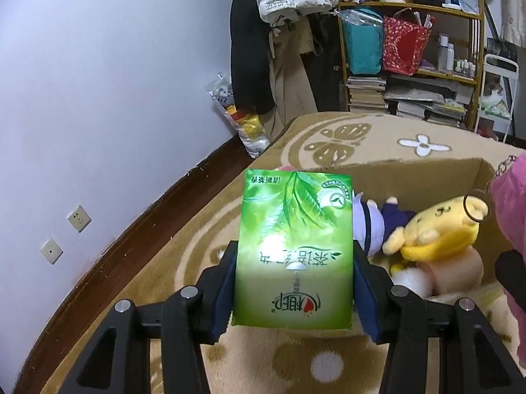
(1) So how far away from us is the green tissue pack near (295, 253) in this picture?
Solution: 98 mm.
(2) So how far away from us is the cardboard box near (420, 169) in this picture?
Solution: 228 mm.
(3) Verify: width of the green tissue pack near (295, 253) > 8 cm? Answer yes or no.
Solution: No.
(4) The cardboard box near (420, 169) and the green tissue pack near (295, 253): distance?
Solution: 193 mm.
